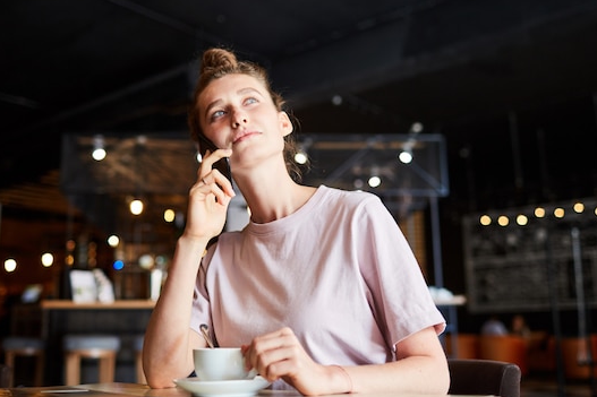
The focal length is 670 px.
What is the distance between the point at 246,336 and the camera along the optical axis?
4.27ft

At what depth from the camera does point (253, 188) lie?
142 cm

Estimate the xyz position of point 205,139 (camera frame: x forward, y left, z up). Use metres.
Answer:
(1.48, 0.21, 0.13)

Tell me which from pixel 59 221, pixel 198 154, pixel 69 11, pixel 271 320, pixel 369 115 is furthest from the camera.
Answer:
pixel 59 221

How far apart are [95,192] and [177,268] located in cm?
562

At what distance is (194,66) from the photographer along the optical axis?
6.61 metres

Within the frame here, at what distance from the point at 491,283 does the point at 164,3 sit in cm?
809

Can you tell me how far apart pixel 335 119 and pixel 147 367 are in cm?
714

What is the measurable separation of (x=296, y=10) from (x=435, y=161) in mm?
2122

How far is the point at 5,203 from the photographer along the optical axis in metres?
11.9

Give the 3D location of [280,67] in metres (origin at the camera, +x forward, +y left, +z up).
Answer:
(6.67, 0.18, 1.31)

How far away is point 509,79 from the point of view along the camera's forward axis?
290 inches

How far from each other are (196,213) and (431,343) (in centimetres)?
47

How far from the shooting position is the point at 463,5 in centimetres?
547

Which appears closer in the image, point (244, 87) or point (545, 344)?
point (244, 87)

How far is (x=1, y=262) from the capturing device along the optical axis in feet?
41.2

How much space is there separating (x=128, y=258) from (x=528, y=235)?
6.55m

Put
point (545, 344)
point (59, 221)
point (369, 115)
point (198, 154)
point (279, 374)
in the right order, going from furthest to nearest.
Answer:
point (59, 221) > point (545, 344) > point (369, 115) > point (198, 154) > point (279, 374)

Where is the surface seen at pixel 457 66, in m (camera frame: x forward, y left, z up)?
(6.97, -1.65, 1.38)

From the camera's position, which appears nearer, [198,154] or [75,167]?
[198,154]

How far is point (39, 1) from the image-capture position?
17.7ft

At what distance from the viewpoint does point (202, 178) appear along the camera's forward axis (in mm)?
1283

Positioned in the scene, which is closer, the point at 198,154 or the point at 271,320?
the point at 271,320
